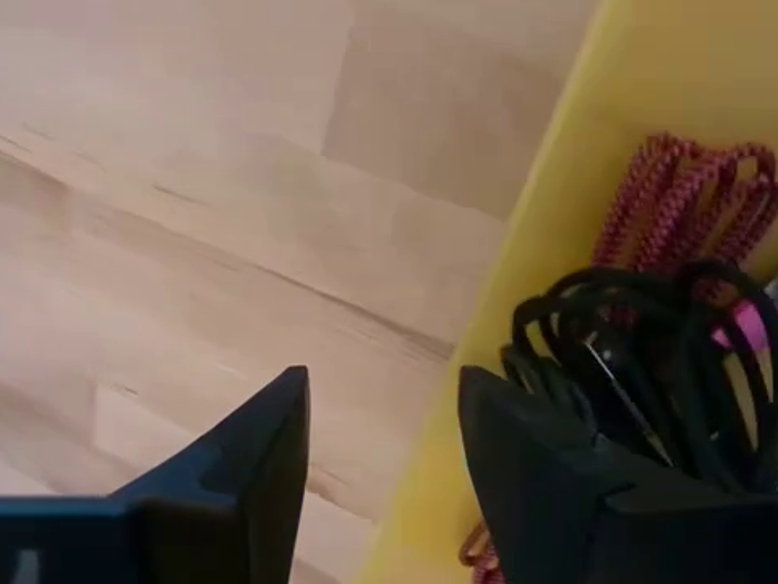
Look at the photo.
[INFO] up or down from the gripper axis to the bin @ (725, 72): up
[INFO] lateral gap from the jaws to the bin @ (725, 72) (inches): right 3.4
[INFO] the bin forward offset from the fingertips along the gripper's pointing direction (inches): 1.8
